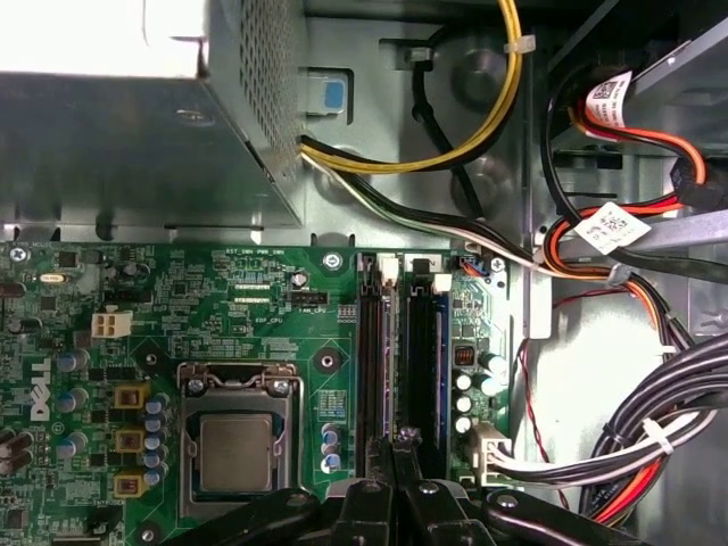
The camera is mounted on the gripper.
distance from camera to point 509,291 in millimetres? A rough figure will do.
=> Estimated at 204 millimeters.
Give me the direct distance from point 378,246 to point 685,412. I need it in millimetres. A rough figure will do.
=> About 131 millimeters, straight-line.
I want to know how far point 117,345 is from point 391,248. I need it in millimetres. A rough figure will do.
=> About 126 millimeters.
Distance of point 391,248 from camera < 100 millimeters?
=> nope
